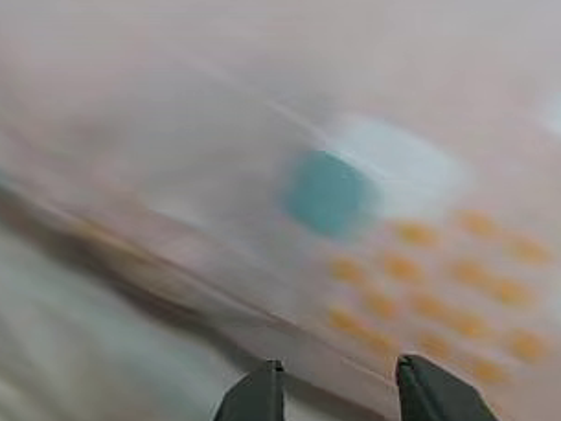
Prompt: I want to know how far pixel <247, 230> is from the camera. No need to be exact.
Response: Around 228 millimetres.

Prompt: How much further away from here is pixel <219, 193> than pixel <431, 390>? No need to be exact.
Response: Pixel <219, 193> is farther by 135 millimetres.

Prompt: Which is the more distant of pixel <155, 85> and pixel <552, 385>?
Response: Farther: pixel <155, 85>

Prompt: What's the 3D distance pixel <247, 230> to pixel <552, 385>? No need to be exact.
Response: 97 millimetres or so.

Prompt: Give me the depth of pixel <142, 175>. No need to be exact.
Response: 241 millimetres, roughly.

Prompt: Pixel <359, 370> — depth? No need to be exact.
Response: The camera is 223 millimetres from pixel <359, 370>.

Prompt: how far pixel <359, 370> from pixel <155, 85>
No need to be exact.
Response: I get 110 millimetres.

